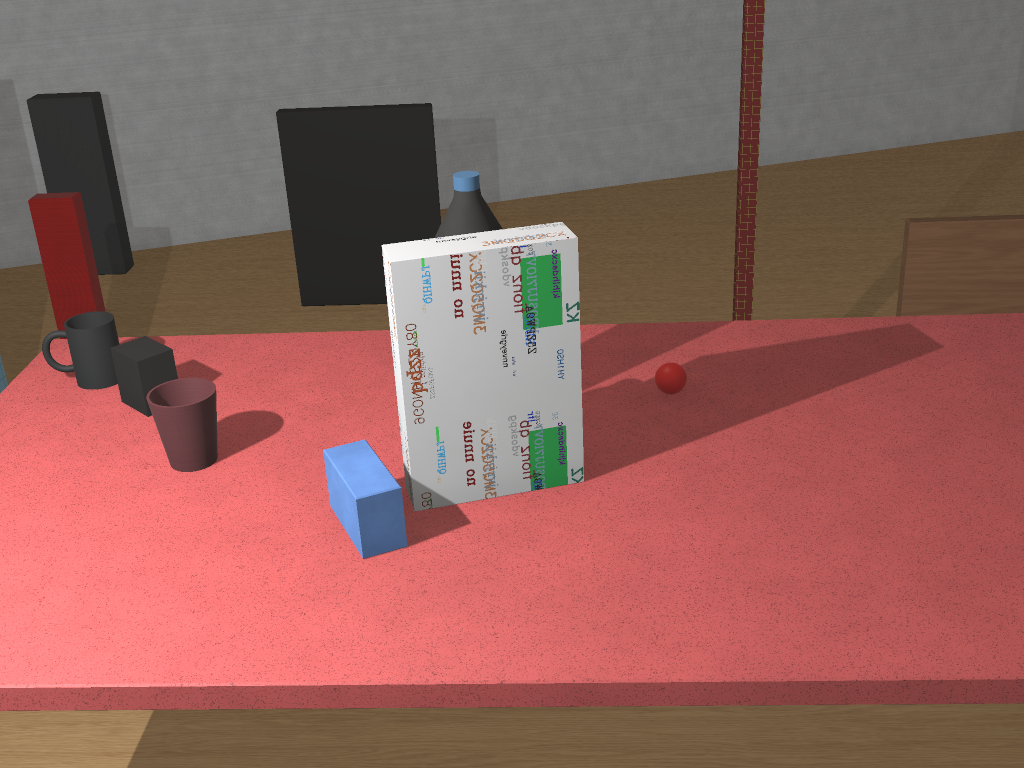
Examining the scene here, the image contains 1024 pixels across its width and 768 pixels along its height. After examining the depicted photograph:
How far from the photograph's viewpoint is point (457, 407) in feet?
4.149

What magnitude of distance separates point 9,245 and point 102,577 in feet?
12.049

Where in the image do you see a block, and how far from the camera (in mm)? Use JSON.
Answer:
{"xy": [142, 370], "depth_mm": 1521}

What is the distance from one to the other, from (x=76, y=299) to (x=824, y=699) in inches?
102.40

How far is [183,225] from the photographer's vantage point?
4.662 m

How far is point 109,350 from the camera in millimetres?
1620

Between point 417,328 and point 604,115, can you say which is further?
point 604,115

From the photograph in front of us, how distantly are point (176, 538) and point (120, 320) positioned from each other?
2899mm

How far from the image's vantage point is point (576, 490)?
1.328 metres

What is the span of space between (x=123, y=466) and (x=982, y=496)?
97.9 centimetres

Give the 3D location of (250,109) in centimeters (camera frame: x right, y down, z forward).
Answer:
(-99.7, -104.7, 455.9)

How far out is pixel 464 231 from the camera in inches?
53.75

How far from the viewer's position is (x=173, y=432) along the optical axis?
4.523ft

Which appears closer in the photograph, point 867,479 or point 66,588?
point 66,588

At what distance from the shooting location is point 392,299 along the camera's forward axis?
1.208 meters

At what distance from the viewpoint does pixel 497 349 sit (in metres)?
1.248

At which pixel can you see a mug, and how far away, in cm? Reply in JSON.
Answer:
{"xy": [87, 349], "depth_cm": 160.5}

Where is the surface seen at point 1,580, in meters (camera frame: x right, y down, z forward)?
(-0.522, 0.201, 1.222)
